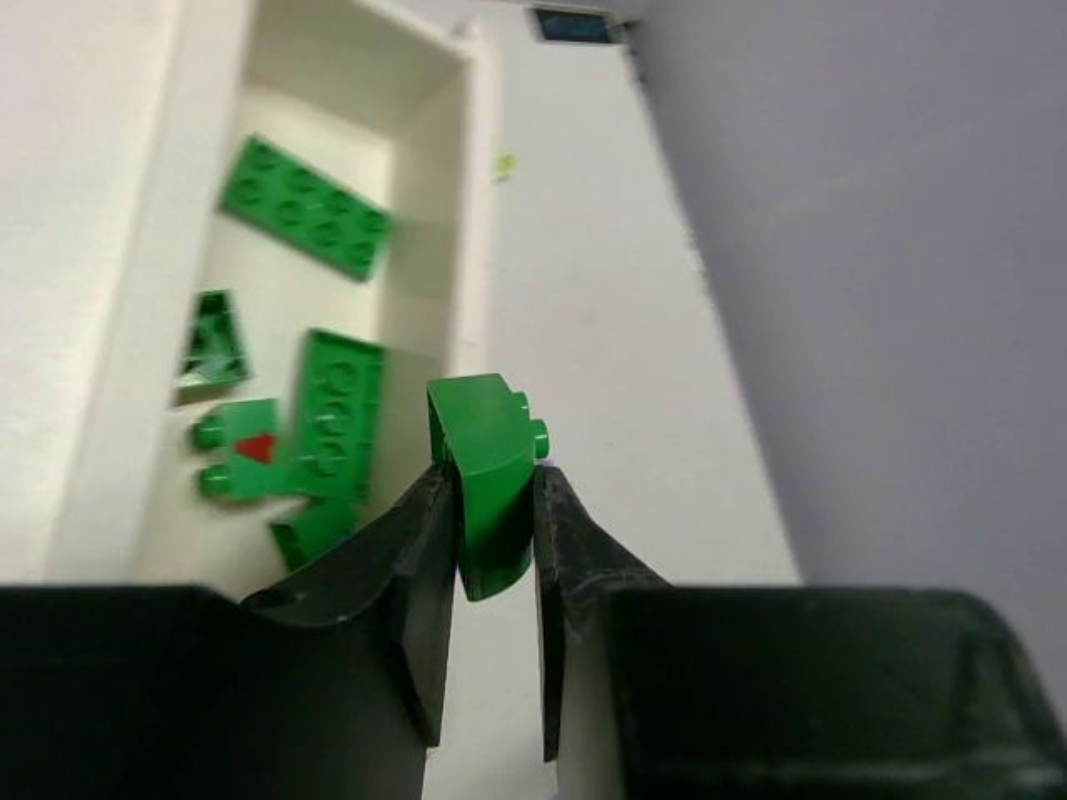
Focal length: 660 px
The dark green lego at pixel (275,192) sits 25.1 cm from the camera.
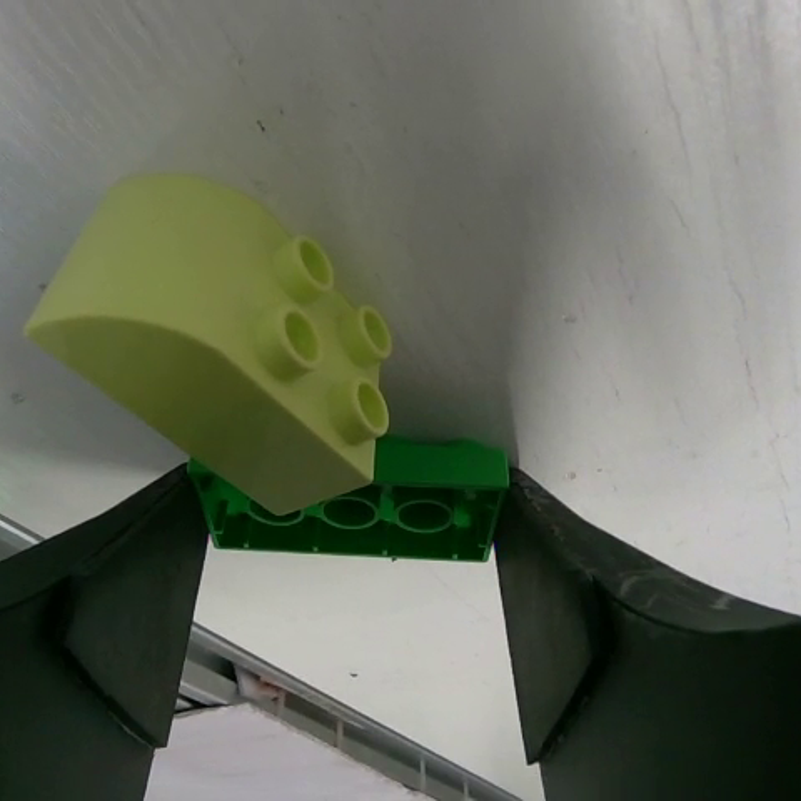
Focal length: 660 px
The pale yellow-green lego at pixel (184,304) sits 7.9 cm from the camera.
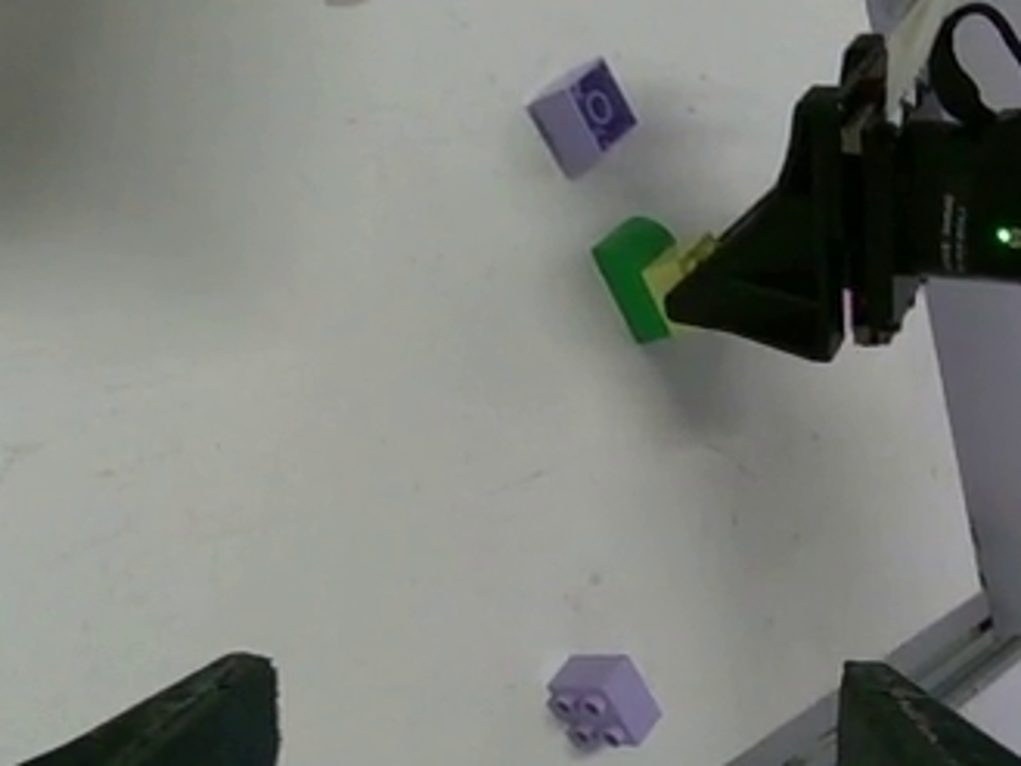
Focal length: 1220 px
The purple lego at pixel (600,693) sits 47.3 cm from the camera.
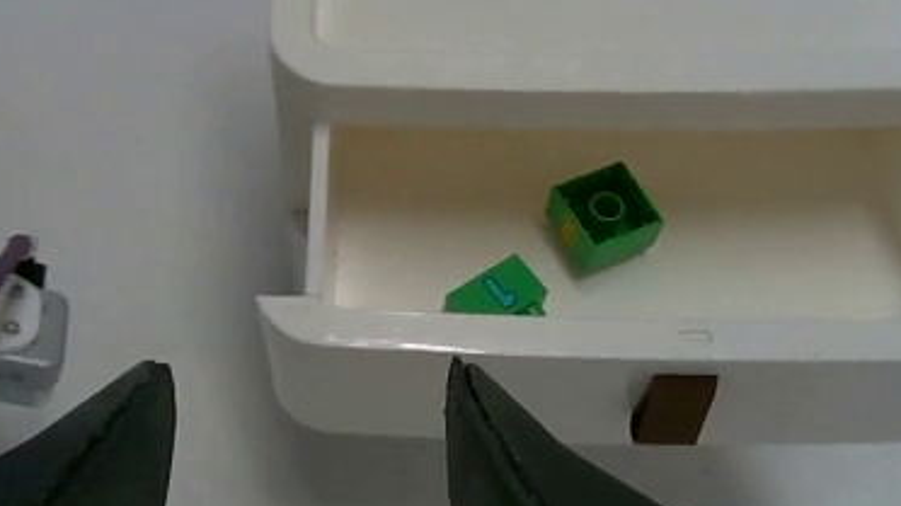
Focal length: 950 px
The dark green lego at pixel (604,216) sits 37.6 cm from the camera.
